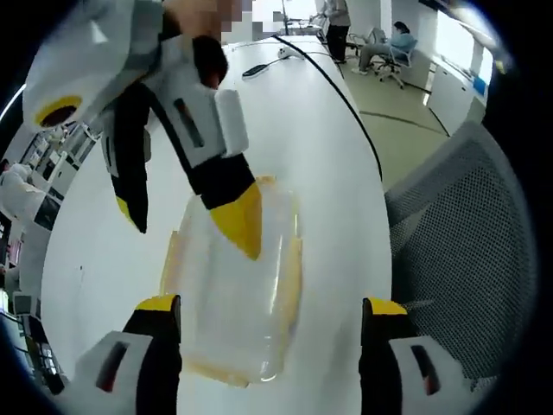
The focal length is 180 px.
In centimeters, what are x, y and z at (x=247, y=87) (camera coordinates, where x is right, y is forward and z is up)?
(-7.6, 43.0, 35.8)

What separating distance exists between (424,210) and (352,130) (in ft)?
0.64

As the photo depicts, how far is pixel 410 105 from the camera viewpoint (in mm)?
1624

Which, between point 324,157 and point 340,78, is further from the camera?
point 340,78

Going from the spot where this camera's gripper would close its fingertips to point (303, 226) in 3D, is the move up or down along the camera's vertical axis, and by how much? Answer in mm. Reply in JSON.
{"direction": "up", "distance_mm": 35}

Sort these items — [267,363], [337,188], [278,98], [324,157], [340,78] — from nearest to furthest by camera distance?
[267,363]
[337,188]
[324,157]
[278,98]
[340,78]

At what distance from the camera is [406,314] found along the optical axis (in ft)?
0.23

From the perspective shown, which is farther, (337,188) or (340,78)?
(340,78)

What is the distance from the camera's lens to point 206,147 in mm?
72

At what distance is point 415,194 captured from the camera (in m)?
0.18

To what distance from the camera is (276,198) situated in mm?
246

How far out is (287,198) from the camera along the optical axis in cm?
24.3

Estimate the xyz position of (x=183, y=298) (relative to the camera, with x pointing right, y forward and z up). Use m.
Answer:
(-0.116, 0.197, -0.109)

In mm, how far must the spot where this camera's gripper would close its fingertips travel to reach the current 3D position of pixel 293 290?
77

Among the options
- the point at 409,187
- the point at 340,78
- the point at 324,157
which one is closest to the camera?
the point at 409,187

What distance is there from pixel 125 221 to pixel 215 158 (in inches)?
13.08

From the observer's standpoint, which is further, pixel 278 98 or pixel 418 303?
pixel 278 98

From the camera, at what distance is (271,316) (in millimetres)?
178

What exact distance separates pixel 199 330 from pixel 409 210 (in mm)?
308

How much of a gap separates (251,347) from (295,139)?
1.022 ft

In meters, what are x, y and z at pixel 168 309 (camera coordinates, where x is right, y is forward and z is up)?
(-0.055, 0.074, -0.050)

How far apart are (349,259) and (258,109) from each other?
0.35 m

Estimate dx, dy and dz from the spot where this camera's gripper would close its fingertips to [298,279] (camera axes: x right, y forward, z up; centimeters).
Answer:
(2.9, 7.0, -2.3)

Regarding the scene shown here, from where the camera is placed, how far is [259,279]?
0.20 metres

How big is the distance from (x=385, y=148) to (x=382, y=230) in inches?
58.86

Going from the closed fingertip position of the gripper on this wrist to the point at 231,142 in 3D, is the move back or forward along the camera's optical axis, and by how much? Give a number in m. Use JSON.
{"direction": "back", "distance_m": 0.054}

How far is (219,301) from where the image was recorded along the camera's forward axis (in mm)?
192
